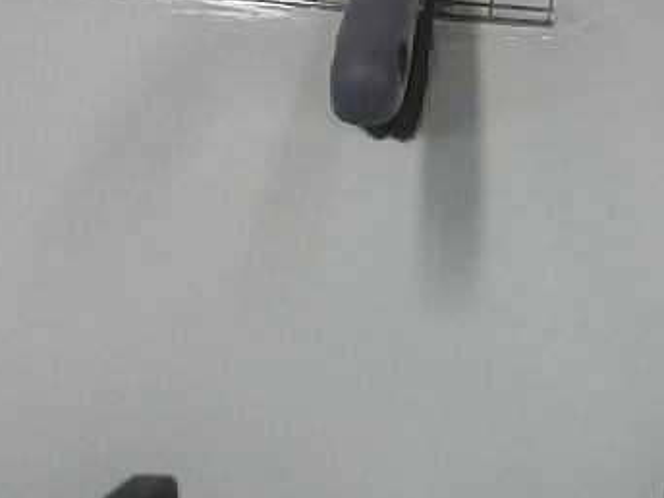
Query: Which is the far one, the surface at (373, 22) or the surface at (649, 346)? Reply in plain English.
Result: The surface at (649, 346), by depth.
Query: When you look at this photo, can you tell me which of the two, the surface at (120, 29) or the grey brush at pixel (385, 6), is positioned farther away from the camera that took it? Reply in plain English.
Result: Farther: the surface at (120, 29)
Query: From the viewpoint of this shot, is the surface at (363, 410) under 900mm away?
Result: yes
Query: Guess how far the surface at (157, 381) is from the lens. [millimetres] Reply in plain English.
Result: That's 421mm.
